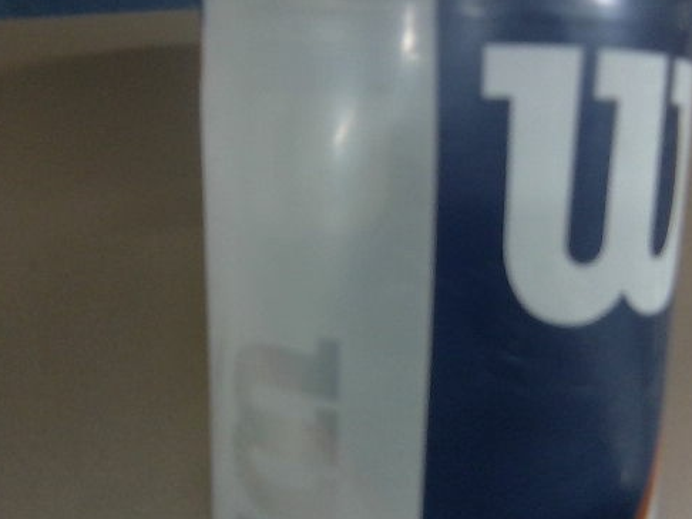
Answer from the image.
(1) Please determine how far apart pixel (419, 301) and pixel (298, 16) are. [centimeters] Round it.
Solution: 4 cm
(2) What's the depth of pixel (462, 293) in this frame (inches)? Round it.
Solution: 3 in
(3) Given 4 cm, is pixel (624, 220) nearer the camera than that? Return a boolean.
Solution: False
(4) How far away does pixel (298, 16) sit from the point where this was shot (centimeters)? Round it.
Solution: 8 cm
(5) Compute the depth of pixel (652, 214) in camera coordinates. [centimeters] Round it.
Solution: 10 cm
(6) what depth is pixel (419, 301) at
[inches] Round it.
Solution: 3 in
